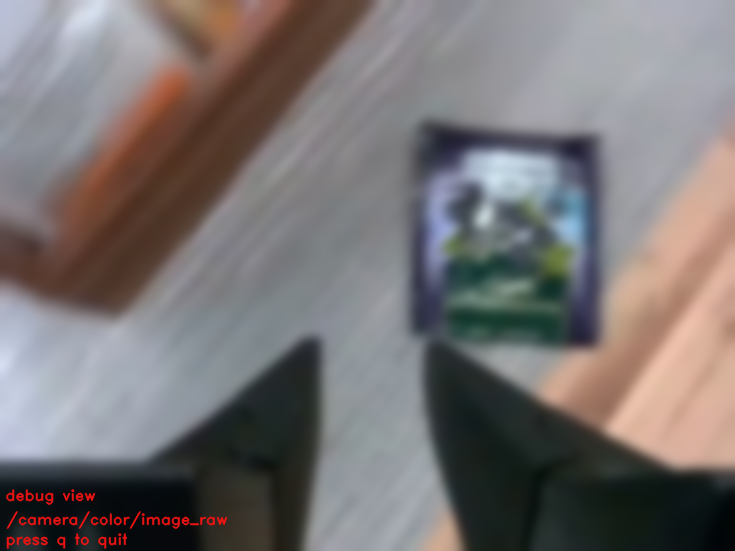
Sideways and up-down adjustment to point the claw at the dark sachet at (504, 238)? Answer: I'd say 4.7 centimeters to the right and 1.1 centimeters up.
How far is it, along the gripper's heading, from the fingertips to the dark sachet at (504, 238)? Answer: Looks like 6.8 centimeters.
